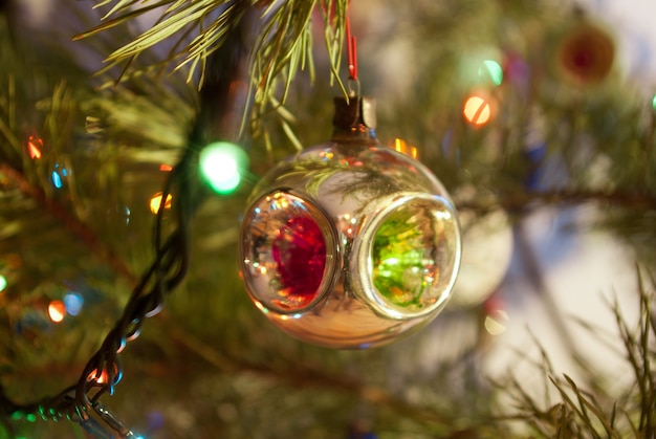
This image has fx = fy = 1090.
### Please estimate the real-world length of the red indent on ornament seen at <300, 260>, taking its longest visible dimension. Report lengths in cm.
I'd say 2.5cm.

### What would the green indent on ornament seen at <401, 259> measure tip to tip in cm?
Estimated 2.7cm.

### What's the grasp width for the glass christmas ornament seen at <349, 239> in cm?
The glass christmas ornament seen at <349, 239>: about 6.1cm.

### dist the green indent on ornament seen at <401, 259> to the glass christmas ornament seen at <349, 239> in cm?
~2.1cm

